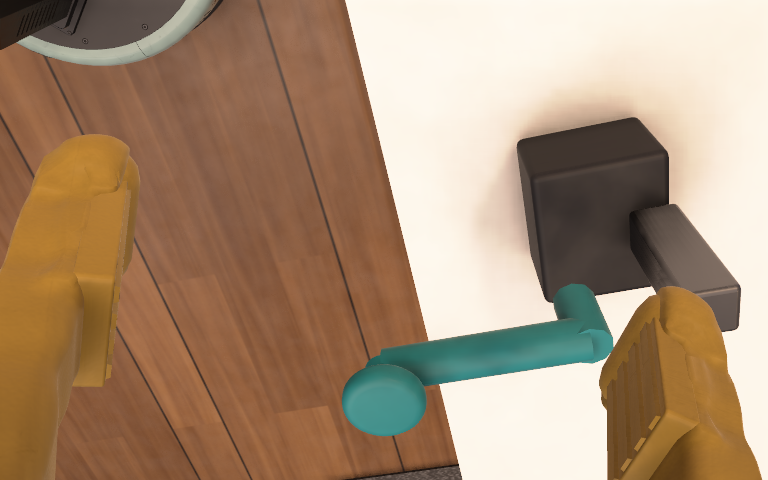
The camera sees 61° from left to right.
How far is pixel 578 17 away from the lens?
247mm

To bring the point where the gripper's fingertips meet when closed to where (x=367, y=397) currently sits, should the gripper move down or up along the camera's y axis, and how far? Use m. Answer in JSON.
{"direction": "down", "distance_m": 0.040}

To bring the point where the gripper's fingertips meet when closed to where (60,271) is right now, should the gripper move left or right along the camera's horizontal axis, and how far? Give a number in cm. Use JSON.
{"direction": "left", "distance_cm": 4.6}

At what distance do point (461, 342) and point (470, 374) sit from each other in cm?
1.0

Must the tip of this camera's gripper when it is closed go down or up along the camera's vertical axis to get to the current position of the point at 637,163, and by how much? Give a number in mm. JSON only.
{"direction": "up", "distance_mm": 34}

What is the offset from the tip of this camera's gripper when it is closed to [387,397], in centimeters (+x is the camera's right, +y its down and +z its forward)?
(0.0, 4.0, 5.9)

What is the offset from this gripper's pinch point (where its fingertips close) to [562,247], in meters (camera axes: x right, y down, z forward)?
(0.068, -0.004, 0.119)

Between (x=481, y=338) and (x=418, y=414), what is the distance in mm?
31

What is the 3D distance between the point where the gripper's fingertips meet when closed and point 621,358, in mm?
51

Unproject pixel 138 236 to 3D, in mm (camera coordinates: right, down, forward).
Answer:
(-491, -7, 1308)

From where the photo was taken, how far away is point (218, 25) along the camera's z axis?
1.09m

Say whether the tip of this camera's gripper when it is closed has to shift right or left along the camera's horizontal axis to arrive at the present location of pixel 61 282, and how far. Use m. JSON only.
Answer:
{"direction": "left", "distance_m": 0.045}

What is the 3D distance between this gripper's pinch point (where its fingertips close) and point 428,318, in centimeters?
18.9

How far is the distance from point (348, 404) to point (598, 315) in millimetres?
82

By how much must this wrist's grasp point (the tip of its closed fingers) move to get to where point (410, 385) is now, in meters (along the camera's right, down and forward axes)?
(0.007, 0.036, 0.058)

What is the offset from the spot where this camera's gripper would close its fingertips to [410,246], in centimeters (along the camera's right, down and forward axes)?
(1.1, -0.4, 16.4)

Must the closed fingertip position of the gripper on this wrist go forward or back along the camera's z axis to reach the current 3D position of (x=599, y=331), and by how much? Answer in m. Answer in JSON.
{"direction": "forward", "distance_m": 0.062}

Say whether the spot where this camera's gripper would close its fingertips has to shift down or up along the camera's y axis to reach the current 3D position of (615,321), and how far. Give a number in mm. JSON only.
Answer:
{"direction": "down", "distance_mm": 33}

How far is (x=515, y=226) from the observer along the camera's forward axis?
293 millimetres

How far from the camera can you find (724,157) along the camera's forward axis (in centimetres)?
27.4
